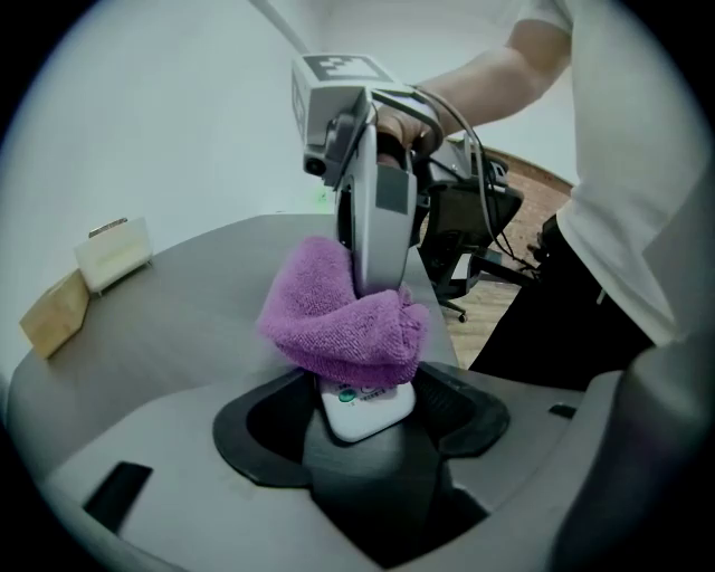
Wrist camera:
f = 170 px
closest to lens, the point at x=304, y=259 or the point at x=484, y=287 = the point at x=304, y=259
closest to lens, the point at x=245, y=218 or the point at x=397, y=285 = the point at x=397, y=285
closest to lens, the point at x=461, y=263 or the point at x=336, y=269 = the point at x=336, y=269
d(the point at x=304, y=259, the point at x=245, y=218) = 90 cm
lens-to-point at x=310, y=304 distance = 9 cm
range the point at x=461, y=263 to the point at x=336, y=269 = 90 cm
